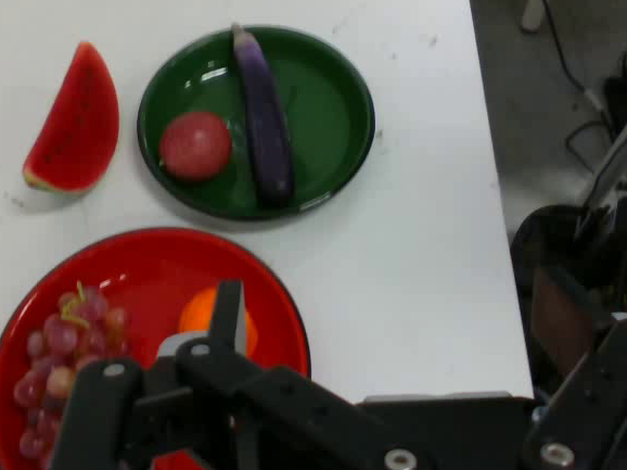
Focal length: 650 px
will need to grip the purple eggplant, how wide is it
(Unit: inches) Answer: 1.3
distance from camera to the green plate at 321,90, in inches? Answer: 25.4
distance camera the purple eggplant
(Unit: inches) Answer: 23.0
